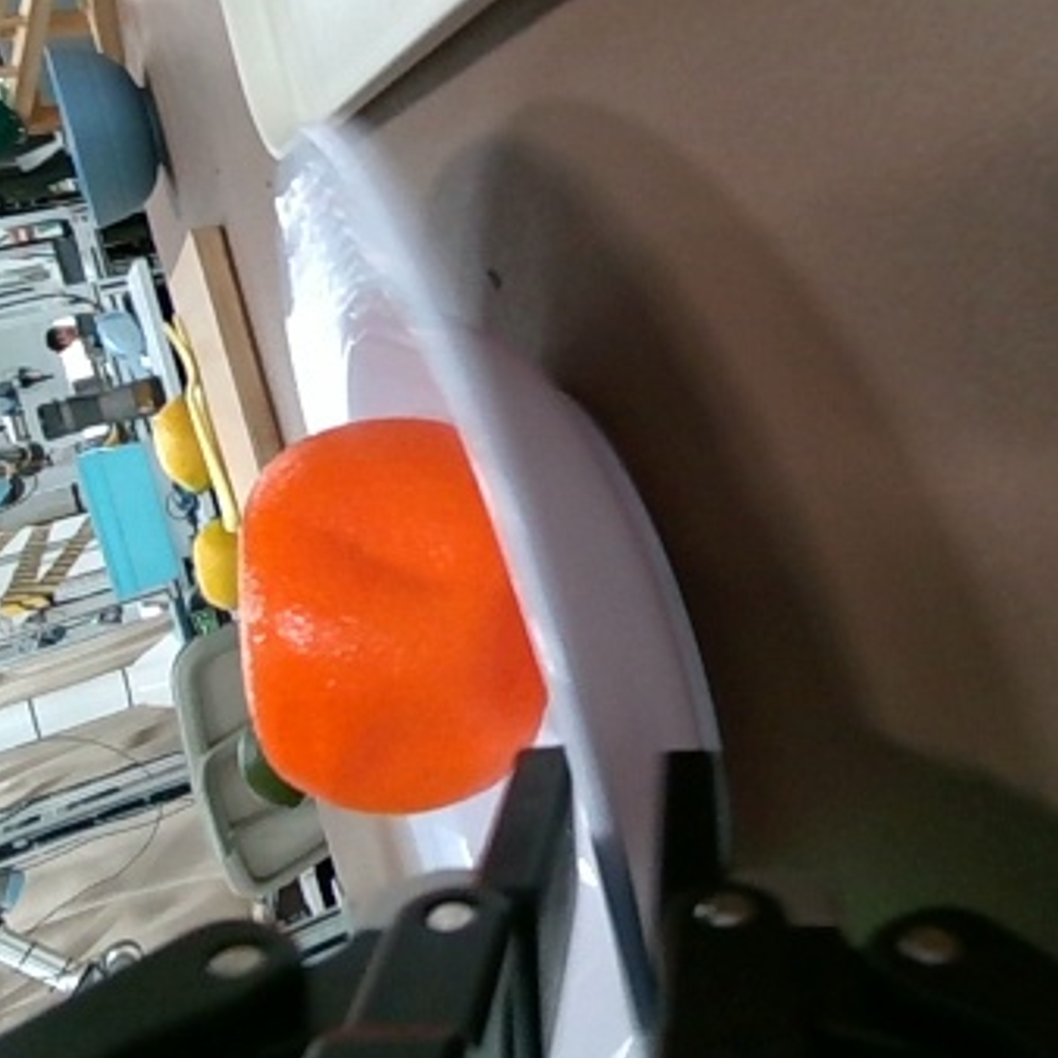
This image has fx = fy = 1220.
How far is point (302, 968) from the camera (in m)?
0.114
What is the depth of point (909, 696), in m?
0.151
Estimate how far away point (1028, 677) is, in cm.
12.9
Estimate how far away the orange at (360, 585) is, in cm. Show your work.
True span ≈ 6.8 cm
Endpoints: (312, 436), (431, 805)
Apparent span = √((431 − 312)² + (805 − 436)²) = 388 px
Depth = focal length × true span / apparent span = 1220 × 6.8 / 388 = 21.4 cm
